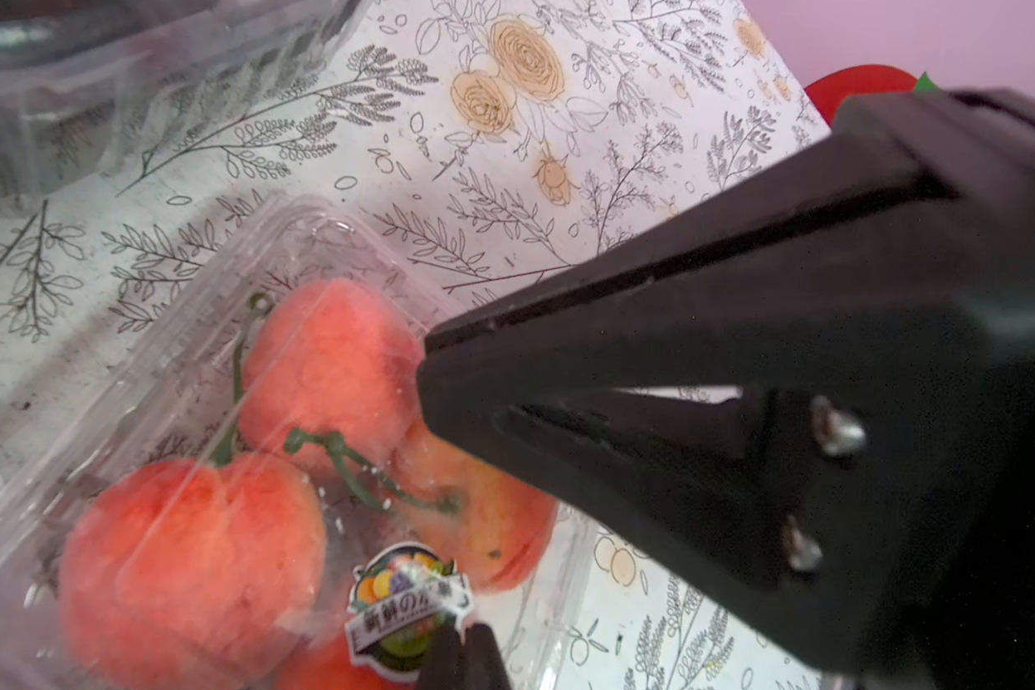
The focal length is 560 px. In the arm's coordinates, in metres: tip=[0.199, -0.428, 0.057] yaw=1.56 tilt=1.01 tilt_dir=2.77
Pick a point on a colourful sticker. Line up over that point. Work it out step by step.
Colourful sticker: at (407, 610)
Spot straight below the gripper: (377, 635)
Gap right in the picture ≈ -0.011 m, ignoring height (the point only appears right of the landing spot because of the viewpoint)
Gap up in the picture ≈ 0.005 m
Picture right, in the arm's axes = (cos(yaw), sin(yaw)) = (cos(1.56), sin(1.56)) = (0.011, 1.000)
Picture up, in the arm's axes = (-sin(yaw), cos(yaw)) = (-1.000, 0.011)
Move = gap right × picture right + gap up × picture up = -0.011 × (0.011, 1.000) + 0.005 × (-1.000, 0.011) = (-0.005, -0.011) m
New position = tip + move = (0.199, -0.428) + (-0.005, -0.011) = (0.194, -0.439) m
Distance to move = √((-0.005)² + (-0.011)²) = 0.012 m
Lined up already (within 0.02 m)? 0.012 < 0.02, so yes
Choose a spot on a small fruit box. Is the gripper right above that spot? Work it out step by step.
Small fruit box: at (244, 502)
Spot straight below the gripper: (377, 635)
Gap right in the picture ≈ -0.038 m
Gap up in the picture ≈ 0.021 m
Picture right, in the arm's axes = (cos(yaw), sin(yaw)) = (cos(1.56), sin(1.56)) = (0.011, 1.000)
Picture up, in the arm's axes = (-sin(yaw), cos(yaw)) = (-1.000, 0.011)
Move = gap right × picture right + gap up × picture up = -0.038 × (0.011, 1.000) + 0.021 × (-1.000, 0.011) = (-0.021, -0.038) m
New position = tip + move = (0.199, -0.428) + (-0.021, -0.038) = (0.178, -0.466) m
Distance to move = √((-0.021)² + (-0.038)²) = 0.043 m
Lined up (within 0.02 m)? 0.043 ≥ 0.02, so no
